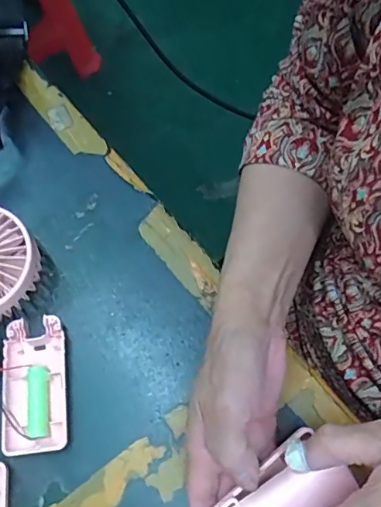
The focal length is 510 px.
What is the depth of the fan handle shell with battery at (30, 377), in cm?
36.5
